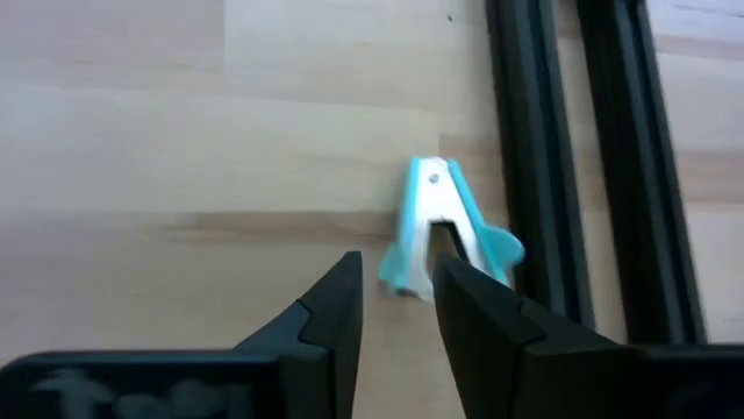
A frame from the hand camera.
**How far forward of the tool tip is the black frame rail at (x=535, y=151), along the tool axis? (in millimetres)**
The black frame rail at (x=535, y=151) is 67 mm ahead.

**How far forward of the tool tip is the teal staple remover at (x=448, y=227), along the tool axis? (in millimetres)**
The teal staple remover at (x=448, y=227) is 45 mm ahead.

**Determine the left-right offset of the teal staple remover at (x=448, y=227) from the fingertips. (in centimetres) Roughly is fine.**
Something like 2 cm right.

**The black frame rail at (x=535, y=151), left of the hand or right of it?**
It's right for the black frame rail at (x=535, y=151).

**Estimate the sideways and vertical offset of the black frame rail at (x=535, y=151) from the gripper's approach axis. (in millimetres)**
To line the gripper up with the black frame rail at (x=535, y=151) in its own frame, it should move 62 mm right and 20 mm up.

